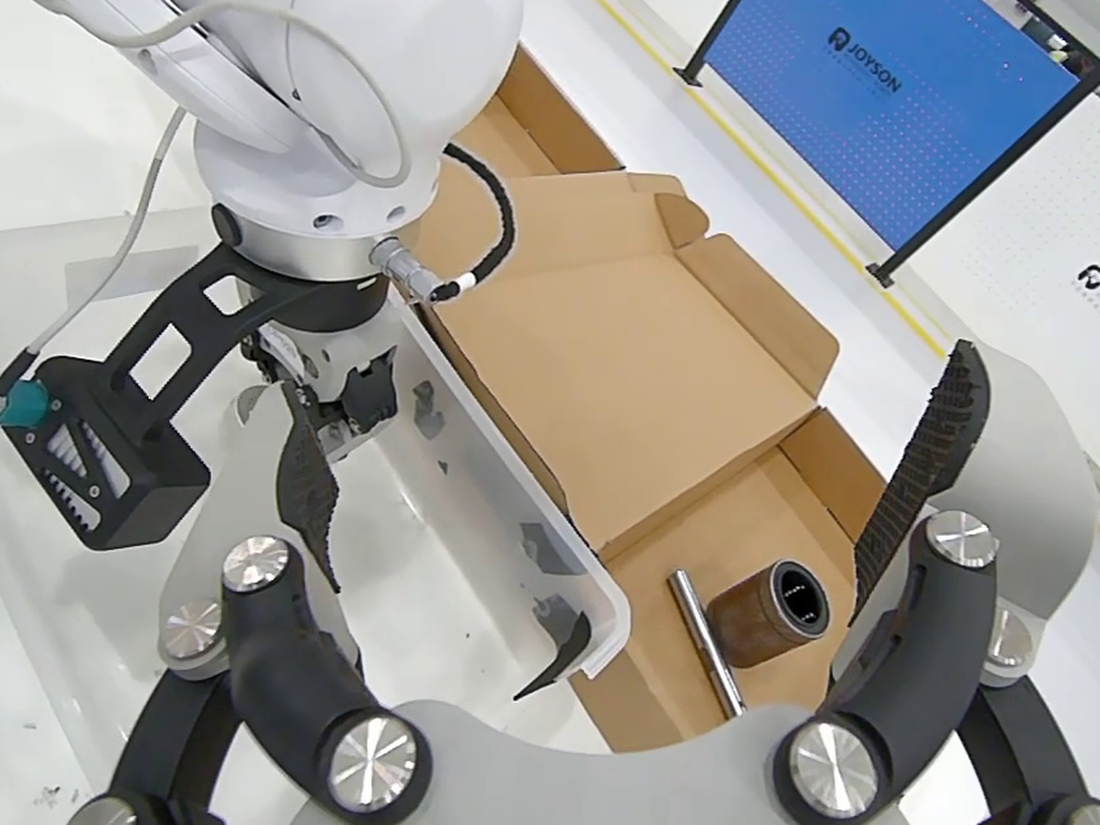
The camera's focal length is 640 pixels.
distance camera to the thin metal rod located at column 684, row 593 (cm): 42.9
distance camera to the dark cylinder (cm): 38.2
physical length of the dark cylinder (cm): 7.7
